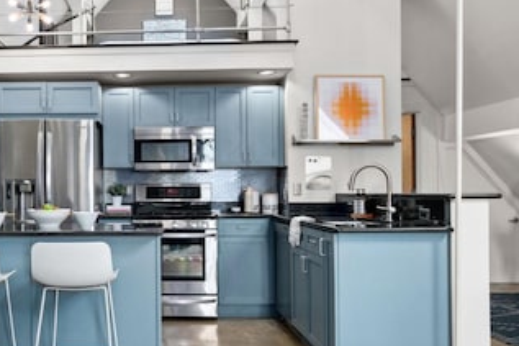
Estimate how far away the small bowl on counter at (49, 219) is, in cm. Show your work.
Opposite edges: (28, 213), (71, 213)
True size ≈ 27.2 cm
Size in the image = 71 - 28 = 43 px
Focal length ≈ 570 px
Depth = focal length × true size / size in the image = 570 × 27.2 / 43 = 360.6 cm
